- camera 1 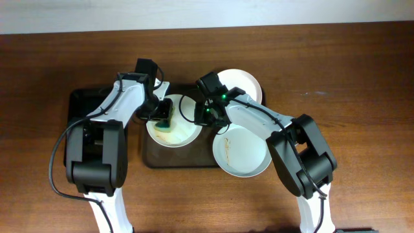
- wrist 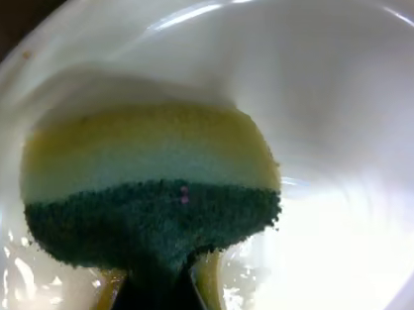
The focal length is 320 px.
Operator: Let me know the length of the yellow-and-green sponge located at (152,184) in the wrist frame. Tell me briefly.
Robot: Maybe 7.5 centimeters.
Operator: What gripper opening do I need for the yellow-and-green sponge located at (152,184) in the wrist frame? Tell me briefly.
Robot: 4.6 centimeters wide.
